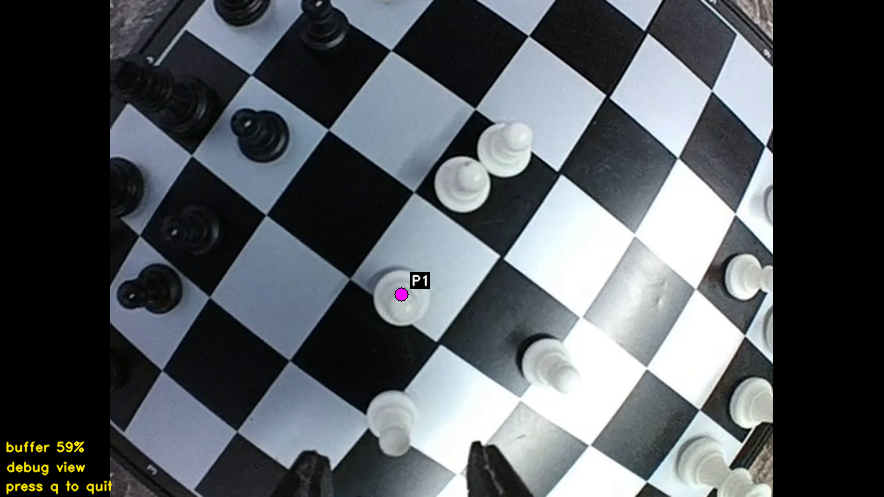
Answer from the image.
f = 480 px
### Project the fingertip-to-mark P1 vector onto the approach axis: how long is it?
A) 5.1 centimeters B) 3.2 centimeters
A)

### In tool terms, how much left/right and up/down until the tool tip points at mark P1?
right by 0.1 centimeters / up by 1.2 centimeters

